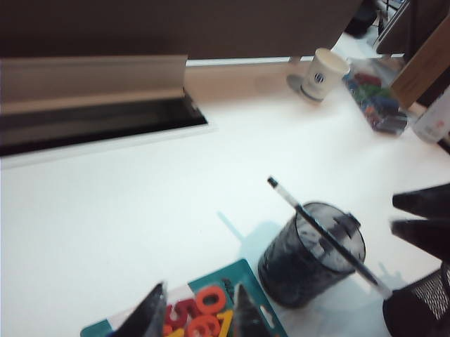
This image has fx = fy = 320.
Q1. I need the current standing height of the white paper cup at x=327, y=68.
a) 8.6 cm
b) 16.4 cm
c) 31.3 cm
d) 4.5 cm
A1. a

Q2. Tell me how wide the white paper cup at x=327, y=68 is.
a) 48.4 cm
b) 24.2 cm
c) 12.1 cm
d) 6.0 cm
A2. d

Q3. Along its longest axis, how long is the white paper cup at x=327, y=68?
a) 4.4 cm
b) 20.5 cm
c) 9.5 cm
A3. c

